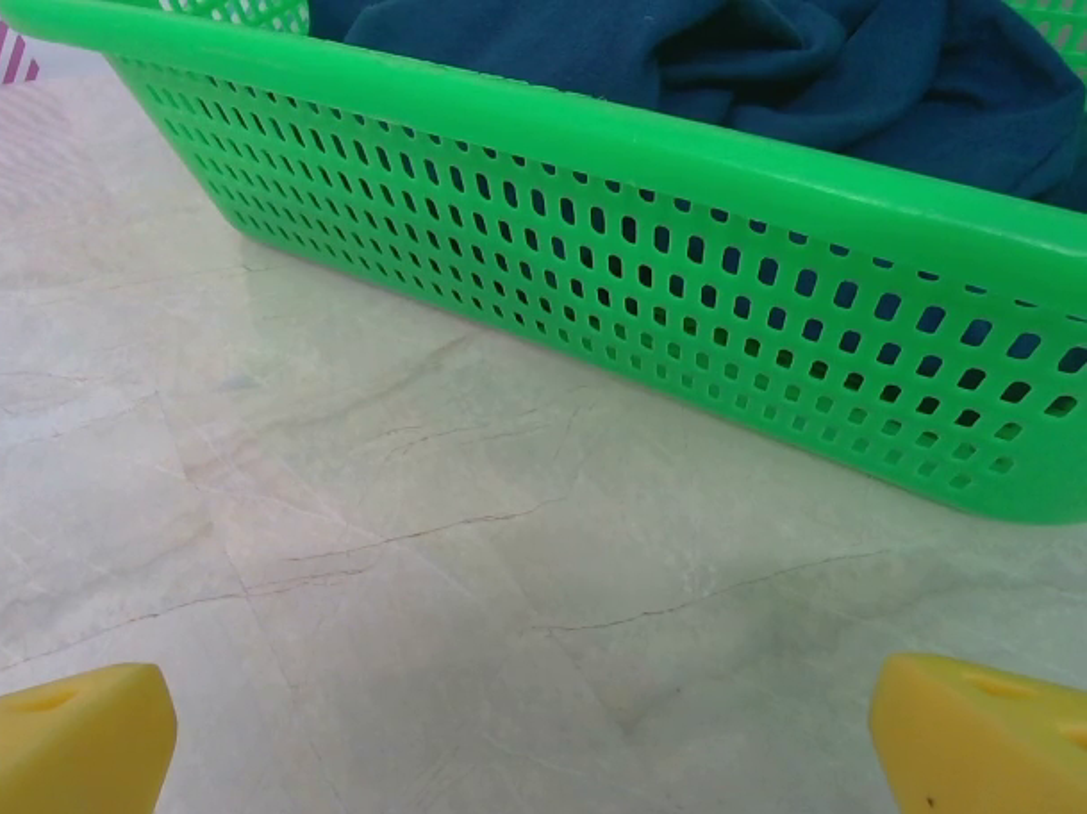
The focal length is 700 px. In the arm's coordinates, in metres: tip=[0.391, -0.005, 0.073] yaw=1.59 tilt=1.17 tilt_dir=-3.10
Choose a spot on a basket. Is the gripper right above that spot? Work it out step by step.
Basket: pixel (886, 320)
Going straight down, the gripper lands at: (536, 810)
Error right in the picture ~ 0.071 m
Error up in the picture ~ 0.068 m
Picture right, in the arm's axes = (cos(yaw), sin(yaw)) = (cos(1.59), sin(1.59)) = (-0.019, 1.000)
Picture up, in the arm's axes = (-sin(yaw), cos(yaw)) = (-1.000, -0.019)
Move = error right * picture right + error up * picture up = 0.071 * (-0.019, 1.000) + 0.068 * (-1.000, -0.019) = (-0.069, 0.070) m
New position = tip + move = (0.391, -0.005) + (-0.069, 0.070) = (0.322, 0.065) m
Length of the move = sqrt((-0.069)**2 + 0.070**2) = 0.098 m
Lined up (within 0.02 m)? 0.098 >= 0.02, so no
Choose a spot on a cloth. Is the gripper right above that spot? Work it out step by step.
Cloth: pixel (934, 88)
Going straight down, the gripper lands at: (536, 810)
Error right in the picture ~ 0.147 m
Error up in the picture ~ 0.215 m
Picture right, in the arm's axes = (cos(yaw), sin(yaw)) = (cos(1.59), sin(1.59)) = (-0.019, 1.000)
Picture up, in the arm's axes = (-sin(yaw), cos(yaw)) = (-1.000, -0.019)
Move = error right * picture right + error up * picture up = 0.147 * (-0.019, 1.000) + 0.215 * (-1.000, -0.019) = (-0.218, 0.143) m
New position = tip + move = (0.391, -0.005) + (-0.218, 0.143) = (0.173, 0.138) m
Length of the move = sqrt((-0.218)**2 + 0.143**2) = 0.261 m
Lined up (within 0.02 m)? 0.261 >= 0.02, so no
